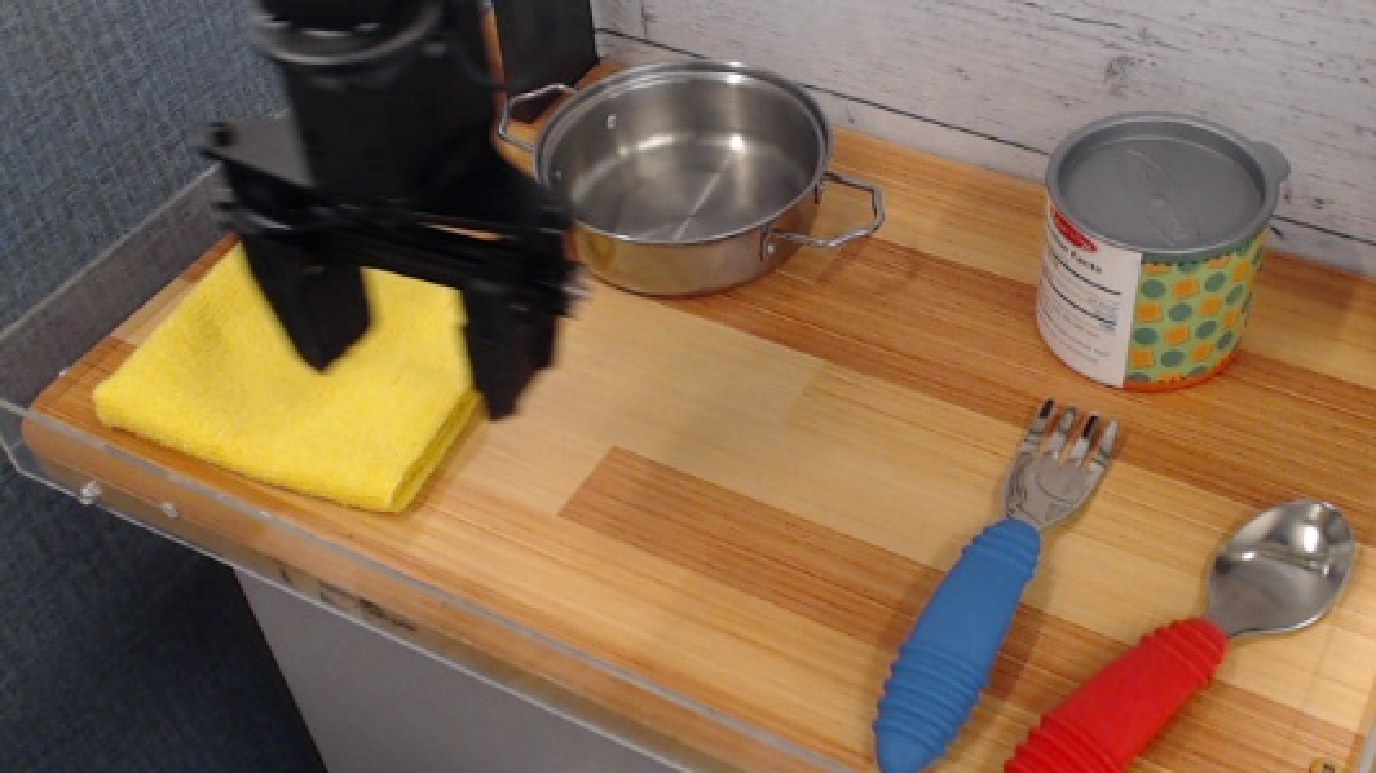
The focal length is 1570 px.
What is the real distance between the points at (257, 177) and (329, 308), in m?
0.042
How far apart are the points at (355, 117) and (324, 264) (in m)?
0.073
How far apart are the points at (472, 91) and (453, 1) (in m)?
0.026
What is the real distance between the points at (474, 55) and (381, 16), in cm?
4.6
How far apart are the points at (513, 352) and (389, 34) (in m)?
0.086
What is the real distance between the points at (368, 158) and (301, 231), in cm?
4.7
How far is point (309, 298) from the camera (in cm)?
41.5
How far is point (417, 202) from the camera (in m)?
0.377
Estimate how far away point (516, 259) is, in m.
0.382
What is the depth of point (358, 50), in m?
0.342
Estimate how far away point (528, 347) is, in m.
0.420
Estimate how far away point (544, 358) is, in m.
0.426
